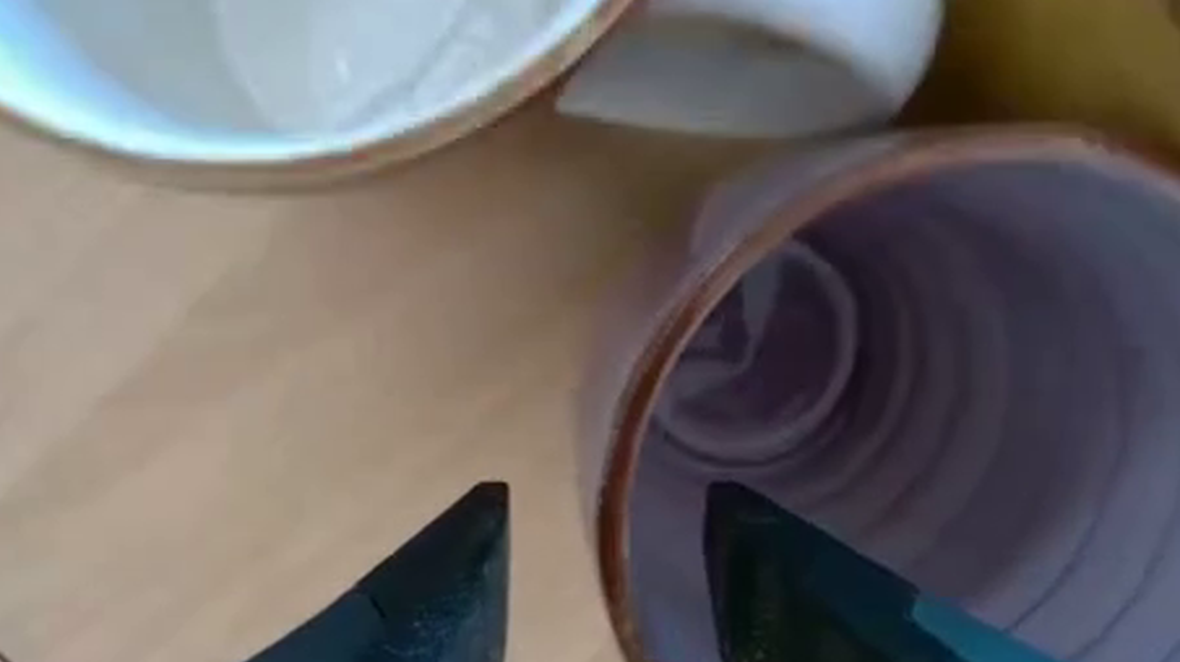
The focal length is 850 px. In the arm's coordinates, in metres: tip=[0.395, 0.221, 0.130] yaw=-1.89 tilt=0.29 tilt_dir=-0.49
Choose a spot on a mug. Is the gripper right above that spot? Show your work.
Mug: at (253, 35)
Spot straight below the gripper: (551, 422)
Offset right in the picture ≈ -0.065 m
Offset up in the picture ≈ 0.086 m
Picture right, in the arm's axes = (cos(yaw), sin(yaw)) = (cos(-1.89), sin(-1.89)) = (-0.314, -0.949)
Picture up, in the arm's axes = (-sin(yaw), cos(yaw)) = (0.949, -0.314)
Move = offset right × picture right + offset up × picture up = -0.065 × (-0.314, -0.949) + 0.086 × (0.949, -0.314) = (0.102, 0.035) m
Goal = tip + move = (0.395, 0.221) + (0.102, 0.035) = (0.497, 0.256) m
Length of the move = √(0.102² + 0.035²) = 0.108 m
Lined up (within 0.02 m)? 0.108 ≥ 0.02, so no
